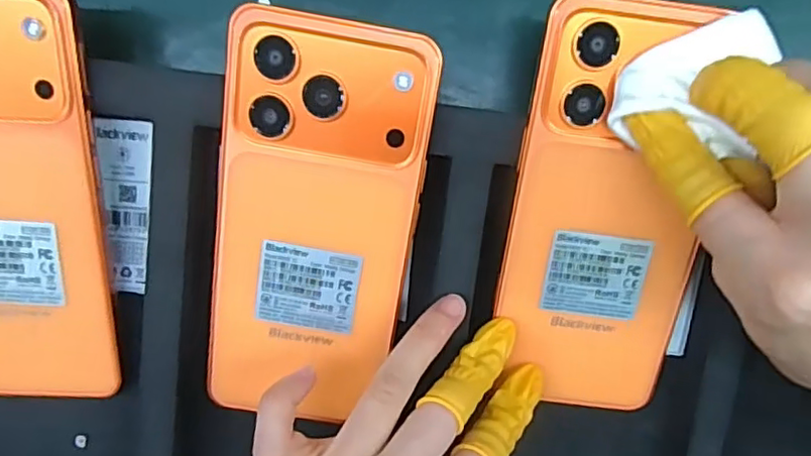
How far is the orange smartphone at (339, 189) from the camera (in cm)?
24.6
